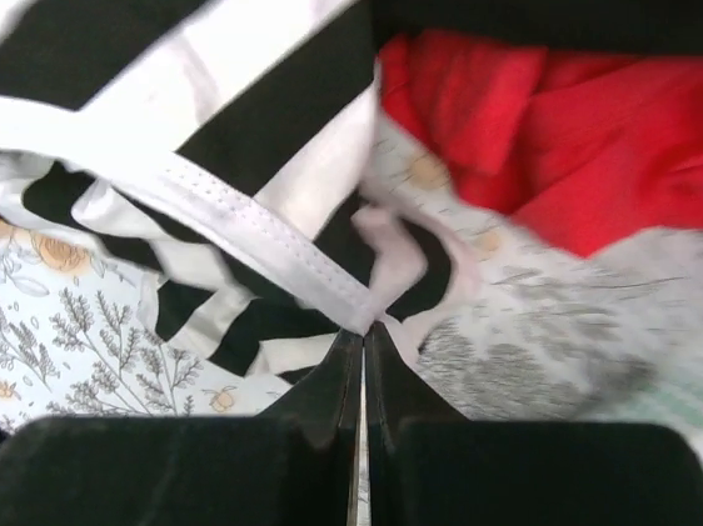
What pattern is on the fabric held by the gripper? Black and white stripes
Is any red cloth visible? Yes, at the upper right
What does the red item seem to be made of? Fabric
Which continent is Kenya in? Kenya is in Africa.
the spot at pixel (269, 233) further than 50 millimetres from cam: Yes
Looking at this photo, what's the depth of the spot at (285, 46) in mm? Roughly 122 millimetres from the viewpoint.
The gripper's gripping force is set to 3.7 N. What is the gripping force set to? The gripping force is set to 3.7 N.
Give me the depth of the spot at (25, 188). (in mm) It's roughly 168 millimetres from the lens.
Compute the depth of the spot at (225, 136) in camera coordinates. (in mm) It's about 119 millimetres away.
